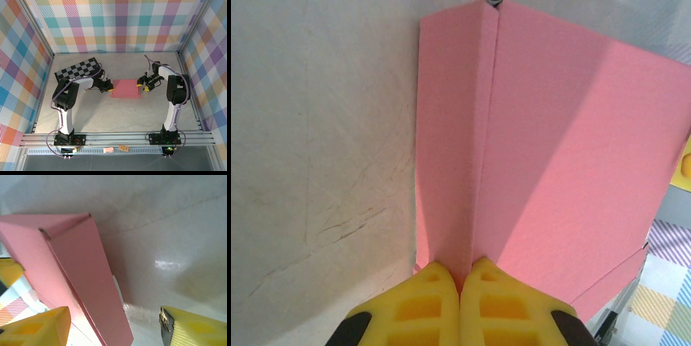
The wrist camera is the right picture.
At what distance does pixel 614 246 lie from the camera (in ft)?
0.69

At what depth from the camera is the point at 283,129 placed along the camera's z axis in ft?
0.21

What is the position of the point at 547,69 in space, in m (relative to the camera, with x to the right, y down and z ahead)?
(0.027, -0.031, 0.082)

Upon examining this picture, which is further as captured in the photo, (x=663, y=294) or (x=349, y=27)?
(x=663, y=294)

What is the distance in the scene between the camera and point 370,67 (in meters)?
0.07

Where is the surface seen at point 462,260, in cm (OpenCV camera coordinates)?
(0.2, 2.6, 8.4)

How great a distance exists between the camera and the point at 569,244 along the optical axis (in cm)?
14.6

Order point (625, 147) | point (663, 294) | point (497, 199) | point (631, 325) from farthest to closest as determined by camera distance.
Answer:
point (631, 325)
point (663, 294)
point (625, 147)
point (497, 199)

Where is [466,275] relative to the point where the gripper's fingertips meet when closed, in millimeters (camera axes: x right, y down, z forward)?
(2, -5, -10)

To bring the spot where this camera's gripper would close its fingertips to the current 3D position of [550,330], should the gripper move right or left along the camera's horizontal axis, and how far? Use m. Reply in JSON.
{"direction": "right", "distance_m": 0.018}

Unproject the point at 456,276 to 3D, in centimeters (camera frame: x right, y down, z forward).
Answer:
(0.0, 3.1, 8.5)

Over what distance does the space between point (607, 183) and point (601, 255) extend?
7.0cm

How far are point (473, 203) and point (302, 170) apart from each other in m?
0.04

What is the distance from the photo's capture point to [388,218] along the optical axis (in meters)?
0.09

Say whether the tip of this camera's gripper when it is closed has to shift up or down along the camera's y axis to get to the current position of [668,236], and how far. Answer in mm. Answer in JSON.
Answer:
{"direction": "down", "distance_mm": 101}

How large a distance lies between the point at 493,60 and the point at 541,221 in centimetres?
7.0

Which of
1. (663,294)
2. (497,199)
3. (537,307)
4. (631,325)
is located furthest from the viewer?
(631,325)

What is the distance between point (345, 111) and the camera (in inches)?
2.87

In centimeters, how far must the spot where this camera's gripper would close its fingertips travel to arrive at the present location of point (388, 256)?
2.6

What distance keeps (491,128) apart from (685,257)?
73.1cm

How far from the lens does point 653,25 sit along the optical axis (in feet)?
0.75

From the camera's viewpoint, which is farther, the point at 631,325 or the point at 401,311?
the point at 631,325

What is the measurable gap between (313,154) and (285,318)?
1.84 inches

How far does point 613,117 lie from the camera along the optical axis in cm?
12.6

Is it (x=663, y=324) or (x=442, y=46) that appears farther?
(x=663, y=324)

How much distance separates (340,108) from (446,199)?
0.04 meters

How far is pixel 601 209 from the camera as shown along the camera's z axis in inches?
6.27
